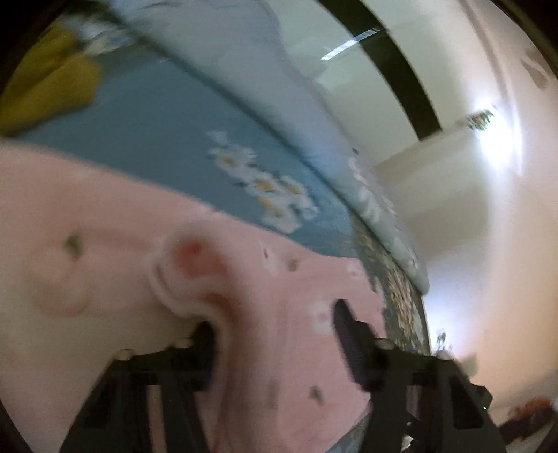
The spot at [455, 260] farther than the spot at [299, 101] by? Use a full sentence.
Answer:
The depth of the spot at [455, 260] minus the depth of the spot at [299, 101] comes out to 125.0 cm.
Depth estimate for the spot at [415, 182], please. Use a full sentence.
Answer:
The range from the camera to the spot at [415, 182] is 259.4 cm.
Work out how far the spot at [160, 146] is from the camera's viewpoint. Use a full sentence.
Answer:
From the viewpoint of this photo, the spot at [160, 146] is 18.4 cm away.
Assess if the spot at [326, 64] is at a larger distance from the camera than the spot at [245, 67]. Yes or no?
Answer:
Yes.
